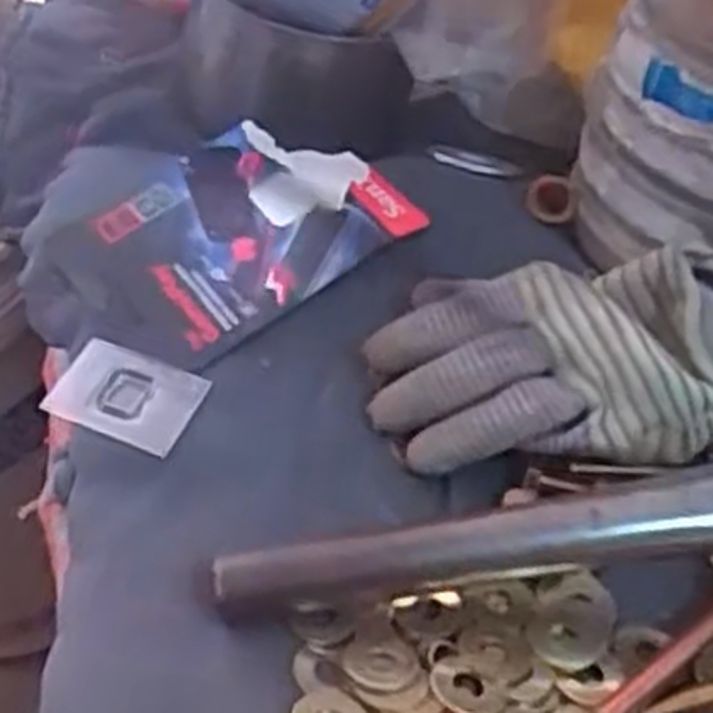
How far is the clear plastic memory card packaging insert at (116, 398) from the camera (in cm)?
48.4
